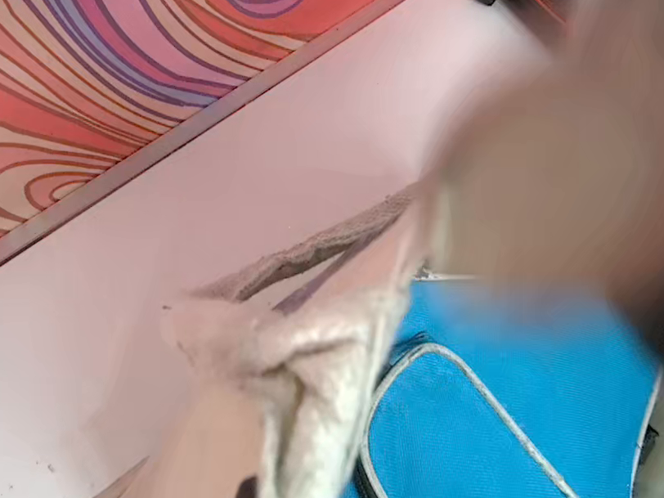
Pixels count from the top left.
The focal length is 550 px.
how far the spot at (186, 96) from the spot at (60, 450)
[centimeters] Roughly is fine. 31
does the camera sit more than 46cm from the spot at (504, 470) no
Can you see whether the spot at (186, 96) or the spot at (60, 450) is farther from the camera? spot at (186, 96)
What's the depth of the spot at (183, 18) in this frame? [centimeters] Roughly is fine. 46
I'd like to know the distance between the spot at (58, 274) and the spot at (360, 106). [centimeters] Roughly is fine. 31
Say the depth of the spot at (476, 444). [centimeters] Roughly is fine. 24
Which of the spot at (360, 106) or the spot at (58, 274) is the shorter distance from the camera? spot at (58, 274)
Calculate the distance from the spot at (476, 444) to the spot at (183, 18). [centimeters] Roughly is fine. 39
